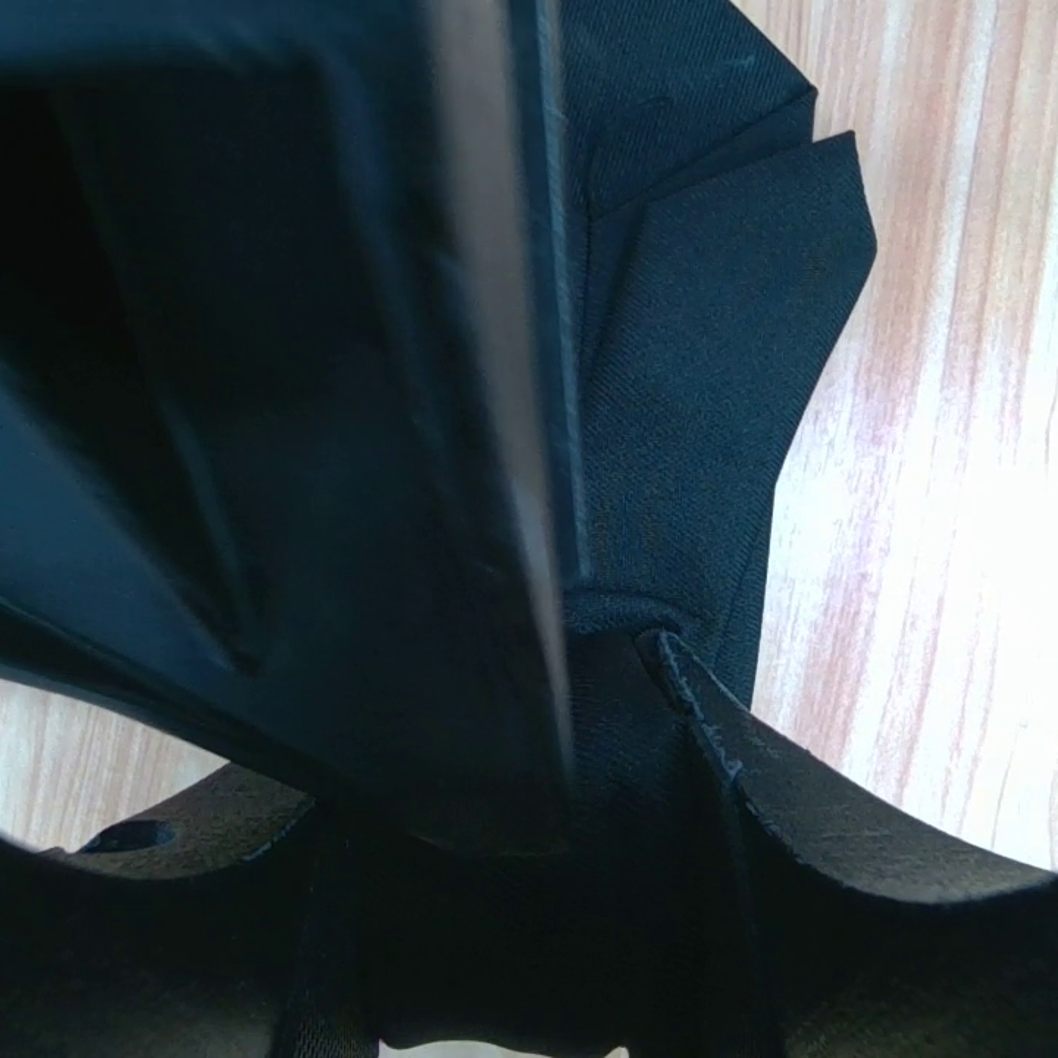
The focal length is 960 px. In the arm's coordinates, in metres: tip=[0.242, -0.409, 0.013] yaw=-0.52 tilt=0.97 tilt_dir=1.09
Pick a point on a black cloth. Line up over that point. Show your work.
Black cloth: pixel (623, 663)
Spot straight below the gripper: (534, 659)
Offset right in the picture ≈ 0.014 m
Offset up in the picture ≈ 0.000 m
Picture right, in the arm's axes = (cos(yaw), sin(yaw)) = (cos(-0.52), sin(-0.52)) = (0.868, -0.497)
Picture up, in the arm's axes = (-sin(yaw), cos(yaw)) = (0.497, 0.868)
Move = offset right × picture right + offset up × picture up = 0.014 × (0.868, -0.497) + 0.000 × (0.497, 0.868) = (0.012, -0.007) m
New position = tip + move = (0.242, -0.409) + (0.012, -0.007) = (0.254, -0.416) m
Distance to move = √(0.012² + (-0.007)²) = 0.014 m
Lined up to begin with (within 0.02 m)? 0.014 < 0.02, so yes
